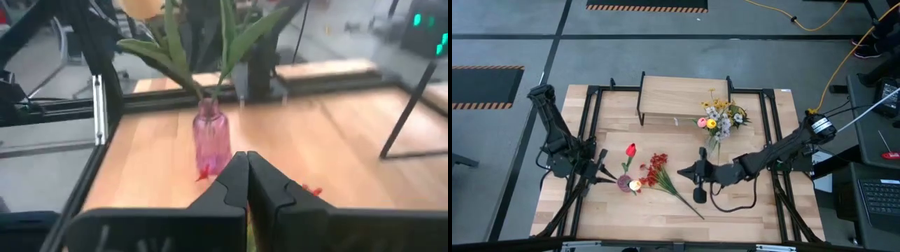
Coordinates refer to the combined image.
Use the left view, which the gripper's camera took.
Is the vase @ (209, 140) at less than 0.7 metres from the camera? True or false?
true

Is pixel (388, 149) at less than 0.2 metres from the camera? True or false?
false

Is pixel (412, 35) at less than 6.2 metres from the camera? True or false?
true

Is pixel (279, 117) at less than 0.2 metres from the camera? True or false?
false

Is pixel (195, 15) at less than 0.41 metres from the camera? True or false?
true

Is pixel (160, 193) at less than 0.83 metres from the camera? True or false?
true

